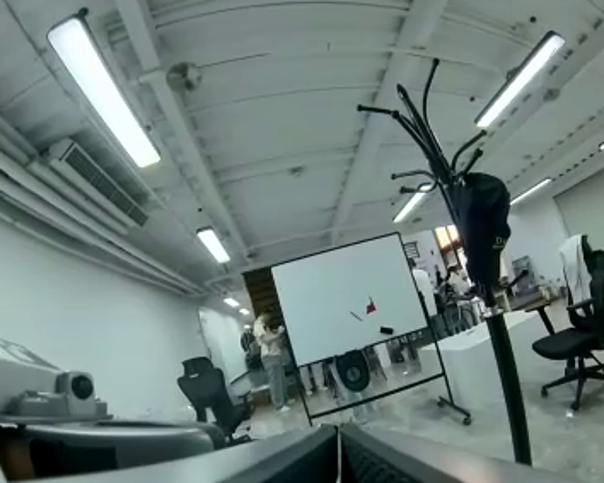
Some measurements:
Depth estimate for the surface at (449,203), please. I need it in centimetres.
68.9
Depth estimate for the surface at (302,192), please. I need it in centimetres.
367.7
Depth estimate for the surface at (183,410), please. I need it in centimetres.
320.9
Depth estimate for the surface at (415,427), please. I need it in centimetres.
171.9
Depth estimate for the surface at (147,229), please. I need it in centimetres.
327.7
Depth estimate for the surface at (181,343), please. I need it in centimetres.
427.8
